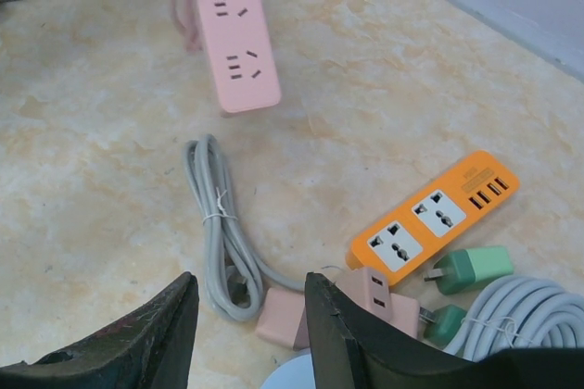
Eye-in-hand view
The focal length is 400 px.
**Question:** Please estimate how far the orange power strip at pixel (396, 244) lies from the plug at pixel (470, 268). A rough figure will do. Answer in a sentence.
**Answer:** The straight-line distance between the orange power strip at pixel (396, 244) and the plug at pixel (470, 268) is 57 mm.

**Question:** camera to the plug at pixel (470, 268) distance pls
A rough figure will do. Answer in a sentence.
**Answer:** The scene depth at the plug at pixel (470, 268) is 303 mm.

**Question:** Before I do anything, I need to know how wide the plug at pixel (470, 268) is. A rough figure will do. Answer in a sentence.
**Answer:** The breadth of the plug at pixel (470, 268) is about 31 mm.

**Question:** I want the one farther from the camera, the orange power strip at pixel (396, 244) or the pink power strip at pixel (233, 20). Answer in a sentence.
**Answer:** Ranking the orange power strip at pixel (396, 244) and the pink power strip at pixel (233, 20) by depth, the farther comes out as the orange power strip.

